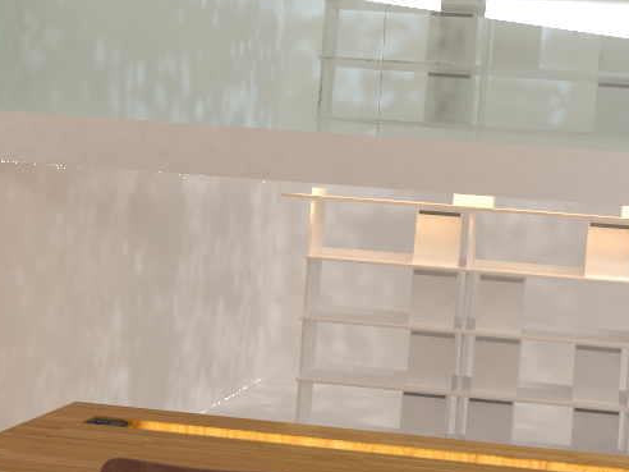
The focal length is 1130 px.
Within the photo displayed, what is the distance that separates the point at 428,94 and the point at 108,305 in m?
2.86

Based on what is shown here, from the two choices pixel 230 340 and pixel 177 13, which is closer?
pixel 177 13

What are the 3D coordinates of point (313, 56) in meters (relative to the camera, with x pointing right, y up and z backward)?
(0.00, 0.79, -5.02)

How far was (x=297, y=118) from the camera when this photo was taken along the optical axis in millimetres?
5043

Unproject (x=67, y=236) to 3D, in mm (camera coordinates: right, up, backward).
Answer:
(-1331, 4, -6331)

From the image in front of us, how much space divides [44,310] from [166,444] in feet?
11.7

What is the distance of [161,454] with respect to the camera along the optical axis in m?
2.64

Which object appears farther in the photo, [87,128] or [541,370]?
[541,370]

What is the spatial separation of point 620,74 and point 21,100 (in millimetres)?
2709

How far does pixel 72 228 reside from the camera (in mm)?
6386

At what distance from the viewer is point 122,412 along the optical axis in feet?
10.1

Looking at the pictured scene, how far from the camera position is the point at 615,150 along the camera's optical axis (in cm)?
473

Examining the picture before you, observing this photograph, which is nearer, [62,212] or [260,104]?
[260,104]

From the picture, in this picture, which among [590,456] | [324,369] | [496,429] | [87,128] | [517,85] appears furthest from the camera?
[324,369]

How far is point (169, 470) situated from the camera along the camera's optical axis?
219 centimetres

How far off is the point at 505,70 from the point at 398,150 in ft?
1.90

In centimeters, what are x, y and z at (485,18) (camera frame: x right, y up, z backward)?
(74, 94, -484)

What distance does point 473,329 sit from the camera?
6.06 meters

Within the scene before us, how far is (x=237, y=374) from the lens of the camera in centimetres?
973

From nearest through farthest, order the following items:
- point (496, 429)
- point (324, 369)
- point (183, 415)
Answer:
1. point (183, 415)
2. point (496, 429)
3. point (324, 369)

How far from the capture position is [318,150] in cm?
492

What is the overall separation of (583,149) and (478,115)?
47 centimetres

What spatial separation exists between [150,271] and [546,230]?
12.9 ft
